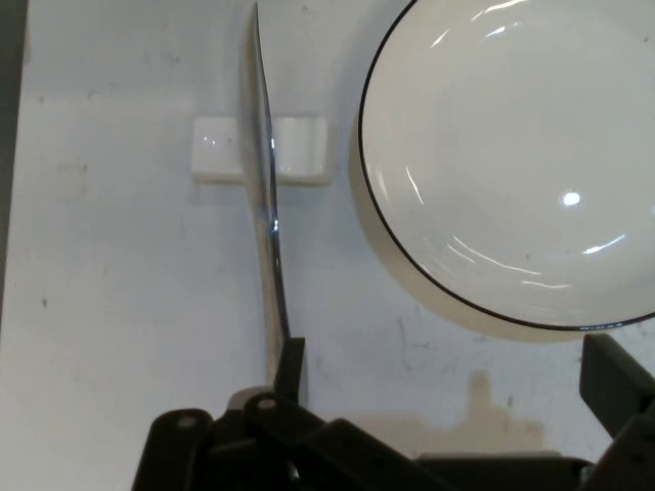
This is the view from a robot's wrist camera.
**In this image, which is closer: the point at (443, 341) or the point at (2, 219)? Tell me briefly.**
The point at (443, 341) is the nearer one.

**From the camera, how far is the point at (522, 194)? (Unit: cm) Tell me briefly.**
30.1 centimetres from the camera.

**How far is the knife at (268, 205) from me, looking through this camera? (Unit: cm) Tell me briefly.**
About 32.7 centimetres.

